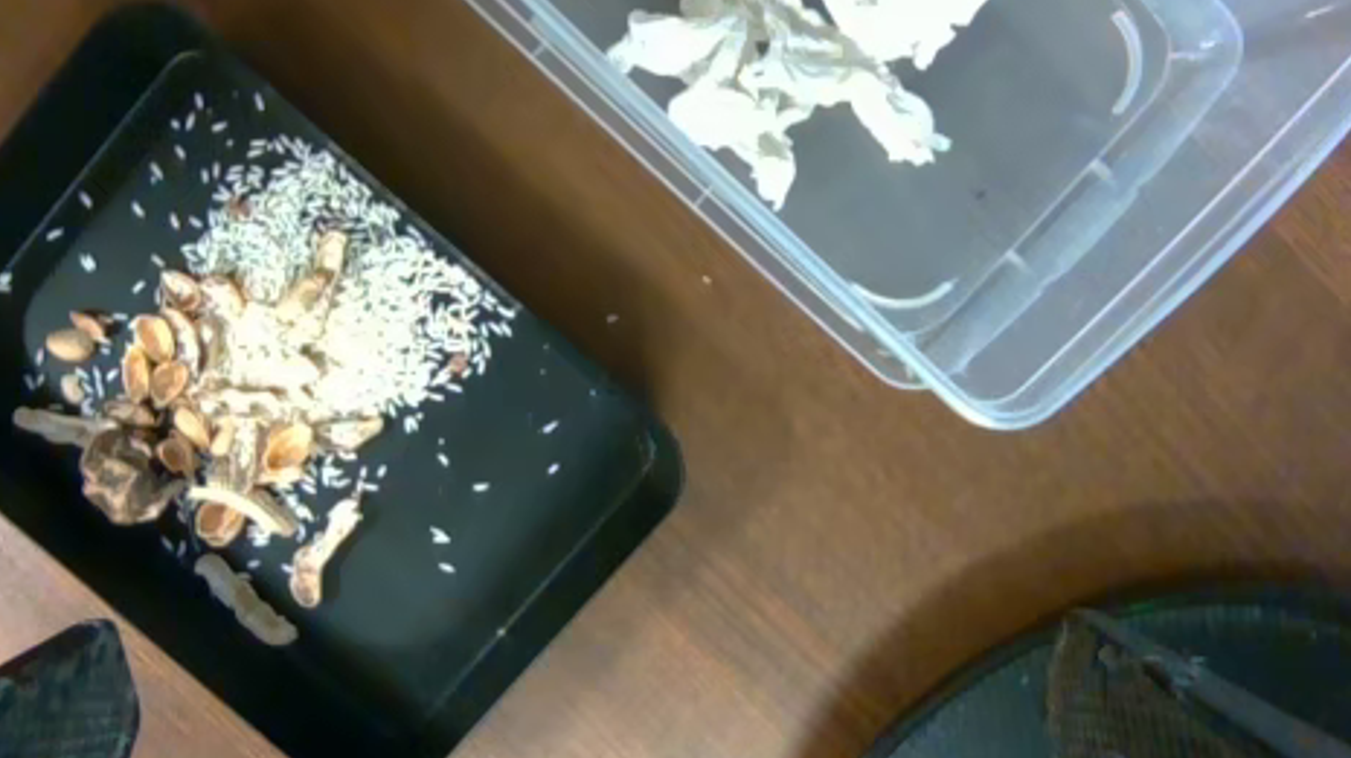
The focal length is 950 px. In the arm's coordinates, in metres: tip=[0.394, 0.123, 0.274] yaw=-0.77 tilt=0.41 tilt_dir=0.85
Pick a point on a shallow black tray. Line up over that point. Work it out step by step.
Shallow black tray: pixel (367, 698)
Where the gripper would land: (612, 395)
Gap right in the picture ≈ -0.098 m
Gap up in the picture ≈ -0.127 m
Picture right, in the arm's axes = (cos(yaw), sin(yaw)) = (cos(-0.77), sin(-0.77)) = (0.718, -0.696)
Picture up, in the arm's axes = (-sin(yaw), cos(yaw)) = (0.696, 0.718)
Move = gap right × picture right + gap up × picture up = -0.098 × (0.718, -0.696) + (-0.127) × (0.696, 0.718) = (-0.159, -0.023) m
New position = tip + move = (0.394, 0.123) + (-0.159, -0.023) = (0.235, 0.100) m
Distance to move = √((-0.159)² + (-0.023)²) = 0.161 m
Lined up before moving (within 0.02 m)? 0.161 ≥ 0.02, so no
